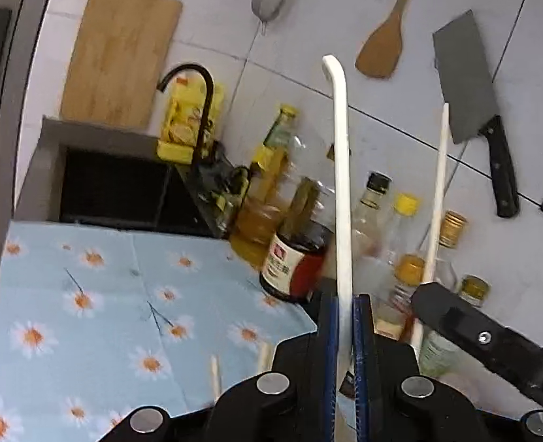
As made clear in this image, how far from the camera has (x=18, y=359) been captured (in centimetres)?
36.2

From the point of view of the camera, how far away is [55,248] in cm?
56.8

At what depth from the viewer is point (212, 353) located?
19.26 inches

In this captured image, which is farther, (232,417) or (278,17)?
(278,17)

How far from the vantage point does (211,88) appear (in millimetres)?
950

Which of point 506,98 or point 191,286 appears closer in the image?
point 506,98

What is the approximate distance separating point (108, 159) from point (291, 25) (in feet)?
1.875

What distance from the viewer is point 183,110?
104.7cm

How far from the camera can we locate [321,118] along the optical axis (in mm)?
758

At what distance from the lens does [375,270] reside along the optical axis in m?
0.524

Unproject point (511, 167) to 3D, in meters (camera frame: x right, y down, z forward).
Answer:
(0.279, -0.062, 0.410)

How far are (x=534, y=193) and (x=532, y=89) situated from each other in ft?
0.423

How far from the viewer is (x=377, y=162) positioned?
0.617m

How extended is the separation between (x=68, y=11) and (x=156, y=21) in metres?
0.245

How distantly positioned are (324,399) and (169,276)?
566 mm

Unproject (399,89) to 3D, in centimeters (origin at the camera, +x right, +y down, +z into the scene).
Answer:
(19.6, -20.7, 58.7)

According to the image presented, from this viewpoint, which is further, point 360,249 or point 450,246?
point 360,249
